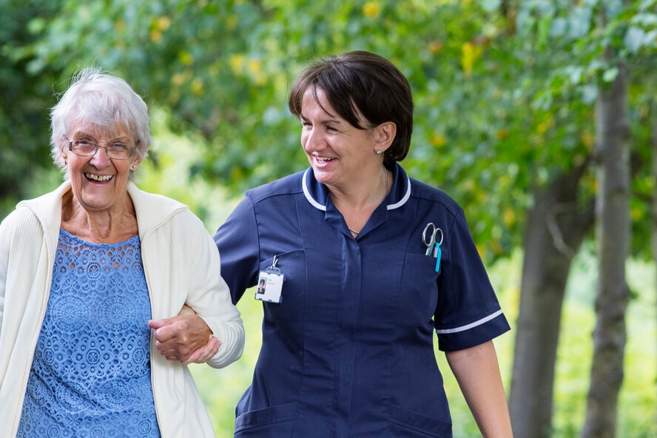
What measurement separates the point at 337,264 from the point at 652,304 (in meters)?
17.4

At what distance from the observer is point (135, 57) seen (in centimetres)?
1788

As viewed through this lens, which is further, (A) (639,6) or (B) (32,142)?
(B) (32,142)

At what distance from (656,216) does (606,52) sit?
14.6ft

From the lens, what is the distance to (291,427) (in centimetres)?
630

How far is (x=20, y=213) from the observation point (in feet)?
19.8

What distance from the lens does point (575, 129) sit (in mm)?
14960

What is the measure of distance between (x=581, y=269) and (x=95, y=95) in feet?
47.3

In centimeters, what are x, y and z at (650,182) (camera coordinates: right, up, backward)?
(270, 31, -2058)

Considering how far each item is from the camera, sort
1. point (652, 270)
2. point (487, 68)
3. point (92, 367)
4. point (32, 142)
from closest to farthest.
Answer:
point (92, 367) → point (487, 68) → point (32, 142) → point (652, 270)

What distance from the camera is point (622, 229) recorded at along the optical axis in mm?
12793

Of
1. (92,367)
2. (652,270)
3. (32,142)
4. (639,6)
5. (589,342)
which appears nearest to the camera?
(92,367)

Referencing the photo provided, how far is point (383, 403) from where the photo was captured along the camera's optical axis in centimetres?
635

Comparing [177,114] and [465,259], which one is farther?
[177,114]

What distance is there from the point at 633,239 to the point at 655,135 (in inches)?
270

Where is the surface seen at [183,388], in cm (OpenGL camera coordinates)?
(-36, -43, -620)

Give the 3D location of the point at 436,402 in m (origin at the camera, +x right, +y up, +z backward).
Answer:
(0.29, -0.49, -6.51)

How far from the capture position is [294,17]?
1688 centimetres

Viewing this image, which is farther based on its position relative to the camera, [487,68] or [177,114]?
[177,114]

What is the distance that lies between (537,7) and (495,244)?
644 cm

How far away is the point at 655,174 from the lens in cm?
1481

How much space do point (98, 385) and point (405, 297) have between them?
0.88 metres

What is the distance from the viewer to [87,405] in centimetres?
598
